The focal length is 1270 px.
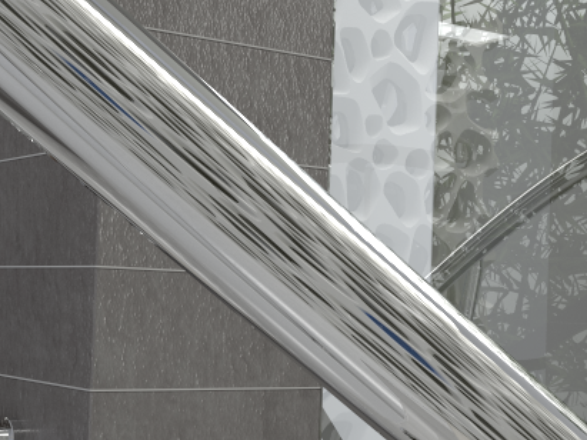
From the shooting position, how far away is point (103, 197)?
1.55 ft

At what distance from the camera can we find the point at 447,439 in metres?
0.49

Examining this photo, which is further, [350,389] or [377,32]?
[377,32]

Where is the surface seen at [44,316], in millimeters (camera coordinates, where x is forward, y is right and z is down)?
(1457, -287, 111)

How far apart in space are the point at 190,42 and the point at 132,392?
40 centimetres

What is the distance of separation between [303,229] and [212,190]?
0.04 metres

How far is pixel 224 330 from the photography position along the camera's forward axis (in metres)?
1.45

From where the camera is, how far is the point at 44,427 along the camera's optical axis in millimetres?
1438

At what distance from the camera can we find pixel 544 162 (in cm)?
177

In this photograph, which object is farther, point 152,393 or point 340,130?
point 340,130

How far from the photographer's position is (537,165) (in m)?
1.76

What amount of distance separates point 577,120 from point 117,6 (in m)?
1.43

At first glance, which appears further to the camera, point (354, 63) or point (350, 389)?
point (354, 63)

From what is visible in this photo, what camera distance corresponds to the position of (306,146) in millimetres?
1529

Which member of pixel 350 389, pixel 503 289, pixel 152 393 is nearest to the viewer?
pixel 350 389

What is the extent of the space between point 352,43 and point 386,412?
1126 mm

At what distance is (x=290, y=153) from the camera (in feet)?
4.97

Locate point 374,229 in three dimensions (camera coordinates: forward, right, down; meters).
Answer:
(1.59, 0.10, 0.01)

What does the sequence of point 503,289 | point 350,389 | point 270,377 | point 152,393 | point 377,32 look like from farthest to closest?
1. point 503,289
2. point 377,32
3. point 270,377
4. point 152,393
5. point 350,389

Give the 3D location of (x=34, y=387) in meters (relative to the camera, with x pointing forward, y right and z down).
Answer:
(1.47, -0.30, 0.20)

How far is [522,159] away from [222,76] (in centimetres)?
49

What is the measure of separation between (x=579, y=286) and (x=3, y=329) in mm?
806

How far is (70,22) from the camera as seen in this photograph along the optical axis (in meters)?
0.44
